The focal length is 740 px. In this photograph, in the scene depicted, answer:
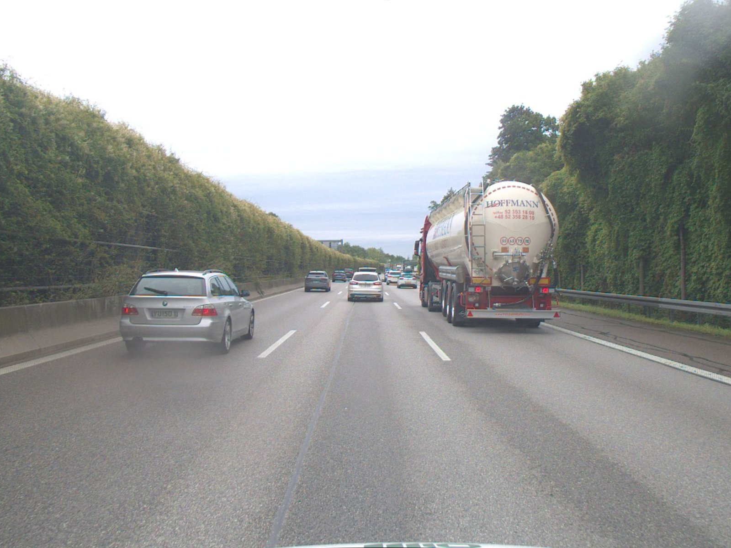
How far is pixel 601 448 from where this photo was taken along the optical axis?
6510 mm

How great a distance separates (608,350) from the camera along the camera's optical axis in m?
14.7

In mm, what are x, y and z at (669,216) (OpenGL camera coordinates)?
(10939, 1971, -26321)

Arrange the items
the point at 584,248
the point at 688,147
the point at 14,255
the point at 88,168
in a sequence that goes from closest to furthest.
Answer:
the point at 14,255, the point at 88,168, the point at 688,147, the point at 584,248

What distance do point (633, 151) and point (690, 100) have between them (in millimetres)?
4605

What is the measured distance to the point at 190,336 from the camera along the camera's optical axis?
37.3 ft

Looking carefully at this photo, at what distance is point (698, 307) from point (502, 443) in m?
16.8

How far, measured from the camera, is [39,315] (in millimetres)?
13524

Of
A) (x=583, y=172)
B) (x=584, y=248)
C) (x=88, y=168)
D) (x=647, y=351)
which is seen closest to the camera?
(x=647, y=351)

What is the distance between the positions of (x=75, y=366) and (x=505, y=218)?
33.7ft

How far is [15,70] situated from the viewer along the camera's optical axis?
1362cm

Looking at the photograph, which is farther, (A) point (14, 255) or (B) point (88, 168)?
(B) point (88, 168)

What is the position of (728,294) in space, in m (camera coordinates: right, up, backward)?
(11.57, -0.64, -23.26)

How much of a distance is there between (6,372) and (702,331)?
16.6m

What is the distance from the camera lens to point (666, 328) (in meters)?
20.7

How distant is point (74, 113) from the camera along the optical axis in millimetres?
16773

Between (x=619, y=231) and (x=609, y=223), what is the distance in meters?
0.62

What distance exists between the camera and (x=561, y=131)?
30757 mm

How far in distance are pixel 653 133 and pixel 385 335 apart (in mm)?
13798

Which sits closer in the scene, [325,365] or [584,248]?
[325,365]

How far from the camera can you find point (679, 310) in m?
25.3

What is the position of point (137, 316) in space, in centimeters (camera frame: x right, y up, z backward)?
(-345, -61, -1125)

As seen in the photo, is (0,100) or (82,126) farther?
(82,126)
